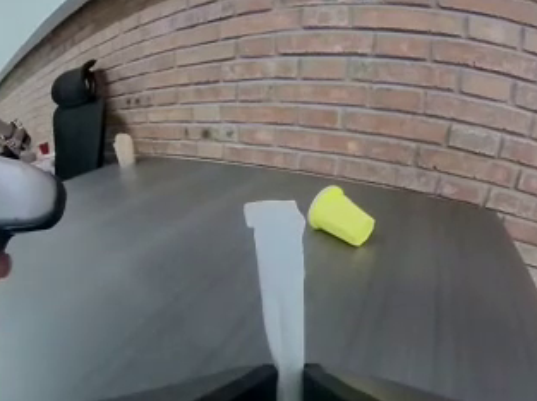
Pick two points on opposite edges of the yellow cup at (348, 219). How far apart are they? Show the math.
Real span: about 9.3 cm
Opposite edges: (313, 201), (372, 231)
Apparent span = sqrt((372 - 313)^2 + (231 - 201)^2) = 66 px
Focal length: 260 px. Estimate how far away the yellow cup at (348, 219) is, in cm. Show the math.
Depth = focal length * real span / apparent span = 260 * 9.3 / 66 = 36.6 cm
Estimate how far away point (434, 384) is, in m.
0.184
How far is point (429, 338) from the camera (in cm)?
22.6
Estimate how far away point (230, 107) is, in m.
0.665
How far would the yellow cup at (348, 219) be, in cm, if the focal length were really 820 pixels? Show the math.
Depth = focal length * real span / apparent span = 820 * 9.3 / 66 = 115.5 cm
